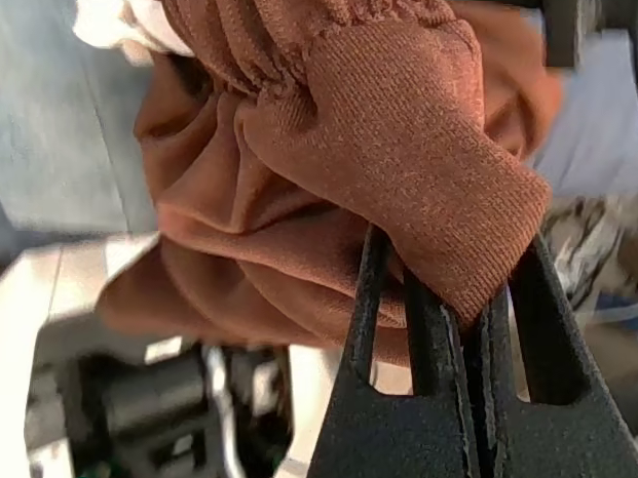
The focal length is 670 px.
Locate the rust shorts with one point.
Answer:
(388,134)

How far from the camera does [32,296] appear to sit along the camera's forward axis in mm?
695

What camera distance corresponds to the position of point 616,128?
59.7cm

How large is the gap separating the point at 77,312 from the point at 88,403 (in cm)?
15.1

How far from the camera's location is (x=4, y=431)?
70.7 cm

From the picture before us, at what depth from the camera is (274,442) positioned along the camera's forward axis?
95.3 centimetres

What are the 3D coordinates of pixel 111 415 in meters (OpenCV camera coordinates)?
(-0.244, 0.210, 0.824)

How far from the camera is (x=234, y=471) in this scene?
866 mm

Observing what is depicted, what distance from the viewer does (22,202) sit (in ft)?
1.089

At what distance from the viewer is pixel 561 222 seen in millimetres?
1402

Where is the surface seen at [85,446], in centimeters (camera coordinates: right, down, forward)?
(-27.9, 25.0, 84.0)

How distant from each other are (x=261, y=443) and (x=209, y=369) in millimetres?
140

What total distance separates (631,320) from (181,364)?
3.528 feet

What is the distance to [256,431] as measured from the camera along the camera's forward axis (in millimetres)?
943
